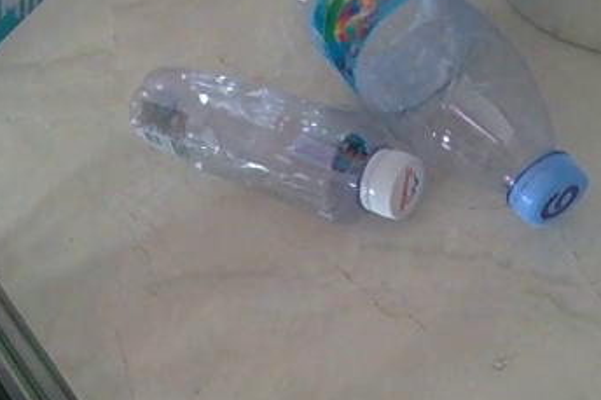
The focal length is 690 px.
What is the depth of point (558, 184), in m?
0.284
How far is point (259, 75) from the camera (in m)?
0.446
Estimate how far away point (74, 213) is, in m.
0.457
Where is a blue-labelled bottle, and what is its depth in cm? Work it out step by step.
Position in the image: (423, 56)
Opposite edges: (391, 129), (493, 24)
Size in the image = sqrt((493 - 391)^2 + (129 - 24)^2) = 146 px
Actual size: about 6.7 cm
Distance = focal length * actual size / size in the image = 690 * 6.7 / 146 = 31.7 cm
